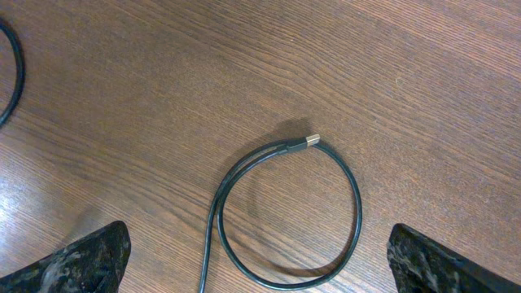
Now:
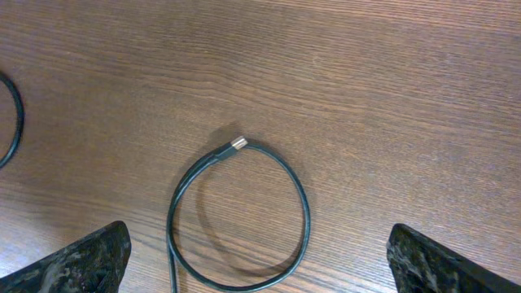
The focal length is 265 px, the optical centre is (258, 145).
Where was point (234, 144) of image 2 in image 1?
[308, 140]
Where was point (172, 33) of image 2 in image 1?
[261, 11]
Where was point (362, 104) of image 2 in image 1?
[432, 134]
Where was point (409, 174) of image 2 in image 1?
[460, 210]
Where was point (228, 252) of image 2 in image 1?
[268, 246]
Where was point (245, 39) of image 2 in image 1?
[334, 39]
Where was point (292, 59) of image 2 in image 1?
[376, 73]
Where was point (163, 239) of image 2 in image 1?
[202, 218]
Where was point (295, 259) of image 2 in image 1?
[336, 266]
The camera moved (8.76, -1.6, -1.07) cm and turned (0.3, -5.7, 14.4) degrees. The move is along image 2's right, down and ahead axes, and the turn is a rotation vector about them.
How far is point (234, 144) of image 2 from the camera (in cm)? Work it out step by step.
Match in image 1: (308, 140)
Lens distortion: small
Without the rotation = (308, 140) rotated by (-0.3, 5.7, -14.4) degrees = (333, 125)
Parallax in x = 333 - 234 = 99 px
Pixels from centre = 333 - 258 = 75 px
Depth = (focal length * move right - pixels from centre * move ahead) / parallax = (265 * 8.76 - 75 * (-1.07)) / 99 = (2321.4 - (-80.25)) / 99 = 2401.65 / 99 = 24.3 cm
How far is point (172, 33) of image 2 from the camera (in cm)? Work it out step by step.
Match in image 1: (261, 11)
Lens distortion: small
Without the rotation = (261, 11) rotated by (-0.3, 5.7, -14.4) degrees = (254, 13)
Parallax in x = 254 - 172 = 82 px
Pixels from centre = 254 - 258 = -4 px
Depth = (focal length * move right - pixels from centre * move ahead) / parallax = (265 * 8.76 - (-4) * (-1.07)) / 82 = (2321.4 - 4.28) / 82 = 2317.12 / 82 = 28.3 cm
